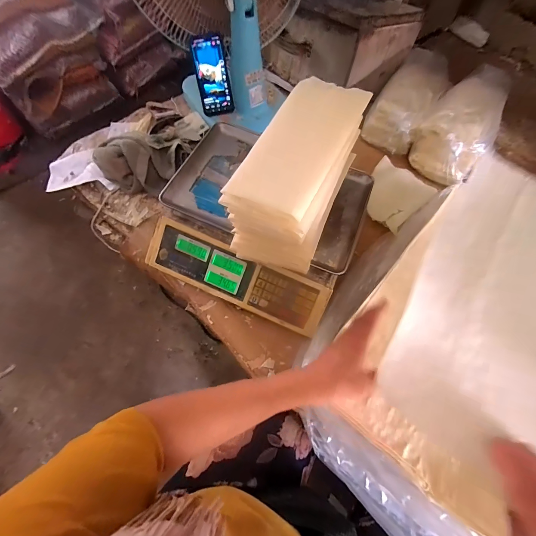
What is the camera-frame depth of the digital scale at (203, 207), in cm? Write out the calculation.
Edge pixels: (165, 185), (349, 265)
True span parallel to the image plane ≈ 37.7 cm
Apparent span = √((349 - 165)² + (265 - 185)²) = 201 px
Focal length ≈ 290 px
Distance from the camera = focal length · true span / apparent span = 290 · 37.7 / 201 = 54.4 cm
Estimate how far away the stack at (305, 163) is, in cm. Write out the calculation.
Edge pixels: (324, 81), (250, 261)
True span parallel to the image plane ≈ 30.1 cm
Apparent span = √((324 - 250)² + (261 - 81)²) = 195 px
Distance from the camera = focal length · true span / apparent span = 290 · 30.1 / 195 = 44.8 cm
